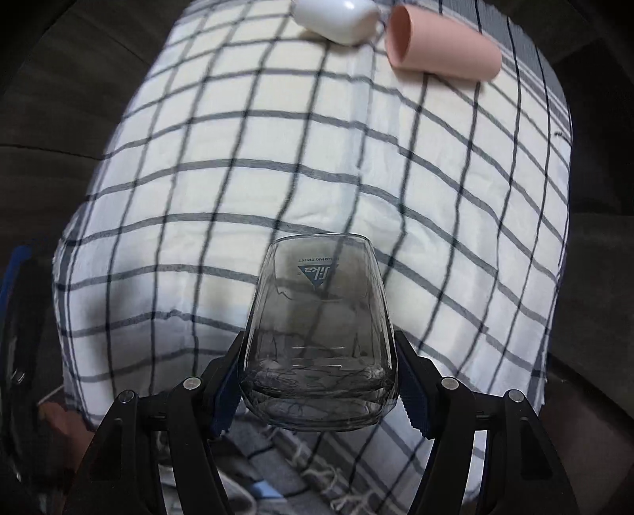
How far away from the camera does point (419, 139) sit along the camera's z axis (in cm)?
18.8

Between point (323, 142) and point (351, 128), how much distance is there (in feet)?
0.093

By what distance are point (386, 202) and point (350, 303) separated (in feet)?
0.408

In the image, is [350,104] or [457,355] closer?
[350,104]

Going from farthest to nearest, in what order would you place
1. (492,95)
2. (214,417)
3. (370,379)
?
(492,95), (370,379), (214,417)

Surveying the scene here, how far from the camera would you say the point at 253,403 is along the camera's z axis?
0.290 feet

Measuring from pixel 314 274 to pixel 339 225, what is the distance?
99 mm

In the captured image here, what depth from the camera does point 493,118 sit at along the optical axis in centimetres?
17.5

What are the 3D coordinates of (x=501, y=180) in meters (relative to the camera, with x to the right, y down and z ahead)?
(0.186, -0.094, 0.187)

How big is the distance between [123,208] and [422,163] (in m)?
0.313

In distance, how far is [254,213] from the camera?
204mm

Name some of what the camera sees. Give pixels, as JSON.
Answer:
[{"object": "clear glass cup", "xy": [317, 337]}]

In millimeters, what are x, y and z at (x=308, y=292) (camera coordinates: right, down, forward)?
(-5, 9, 111)

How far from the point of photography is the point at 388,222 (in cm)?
19.9

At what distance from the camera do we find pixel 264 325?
10.3 centimetres

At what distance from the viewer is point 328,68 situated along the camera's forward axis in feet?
0.585

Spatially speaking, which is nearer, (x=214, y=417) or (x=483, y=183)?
(x=214, y=417)

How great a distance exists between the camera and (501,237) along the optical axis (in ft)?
0.643
